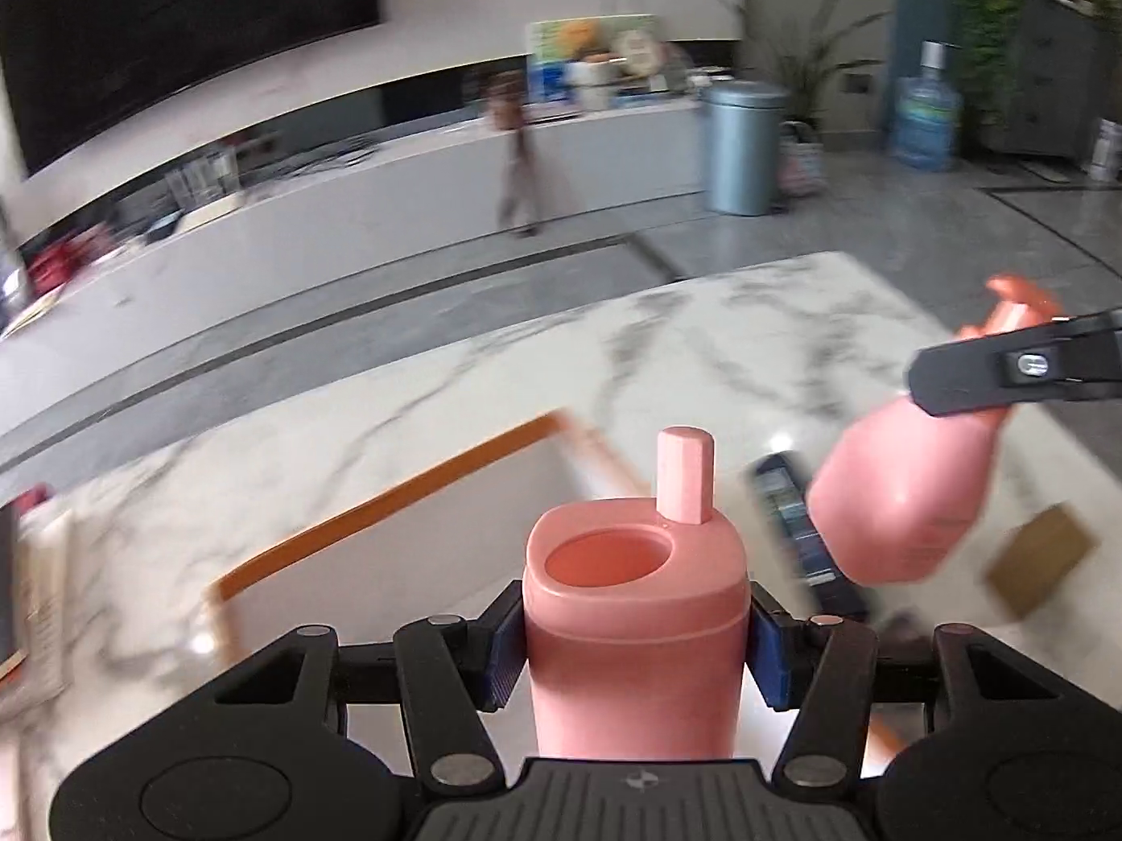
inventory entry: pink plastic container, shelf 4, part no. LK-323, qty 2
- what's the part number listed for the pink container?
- LK-323
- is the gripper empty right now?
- no, it's holding something pink
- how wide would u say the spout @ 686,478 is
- 0.5 inches
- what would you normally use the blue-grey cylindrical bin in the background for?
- throwing away trash
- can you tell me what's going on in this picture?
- a black gripper is holding a pink plastic container over a white marble-look table, with another pink bottle off to the right and a living-room-like space behind.
